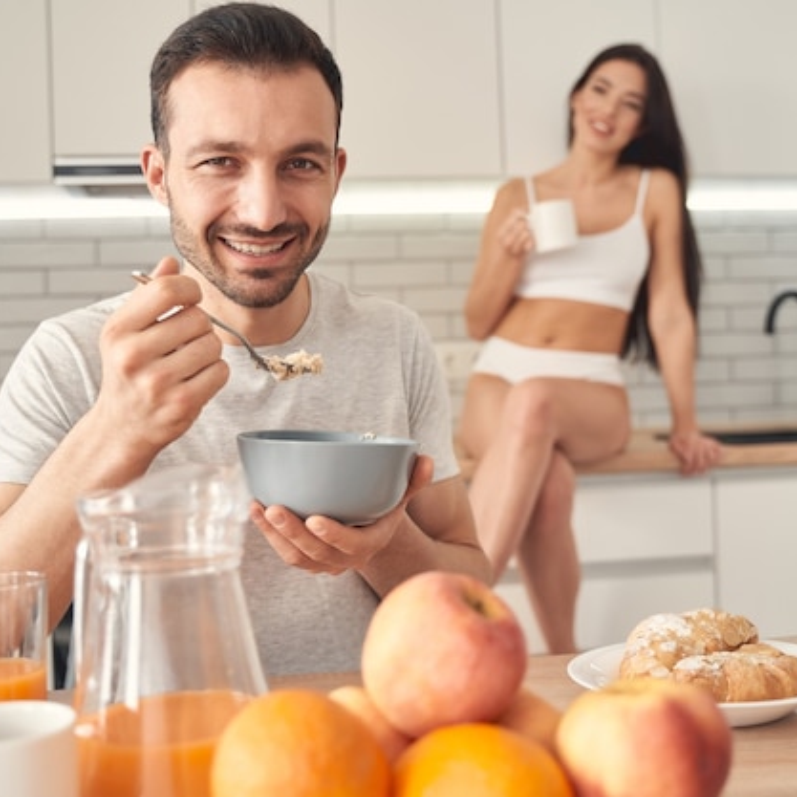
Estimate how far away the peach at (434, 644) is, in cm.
51.8
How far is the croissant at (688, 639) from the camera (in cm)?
92.2
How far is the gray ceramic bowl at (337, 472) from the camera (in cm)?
78.5
